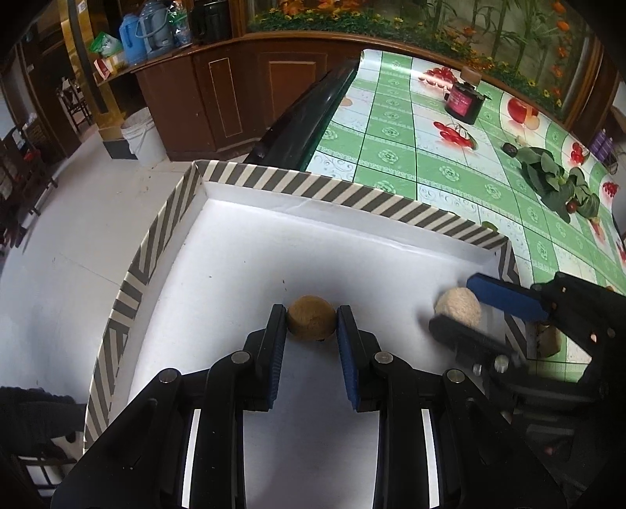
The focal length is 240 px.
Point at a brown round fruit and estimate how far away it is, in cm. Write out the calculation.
Pixel: (312, 321)
Endpoints: (311, 295), (311, 341)
Apparent size = 341 - 295 = 46 px
True size ~ 2.3 cm
Depth = focal length * true size / apparent size = 240 * 2.3 / 46 = 12.0 cm
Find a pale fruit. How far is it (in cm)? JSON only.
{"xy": [458, 309], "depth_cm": 11.9}
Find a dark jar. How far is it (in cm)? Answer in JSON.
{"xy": [465, 100], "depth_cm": 25.1}
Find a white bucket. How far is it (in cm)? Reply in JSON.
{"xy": [143, 136], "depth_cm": 112.6}
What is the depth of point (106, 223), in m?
1.084
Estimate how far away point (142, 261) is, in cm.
10.2
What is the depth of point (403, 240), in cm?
15.4
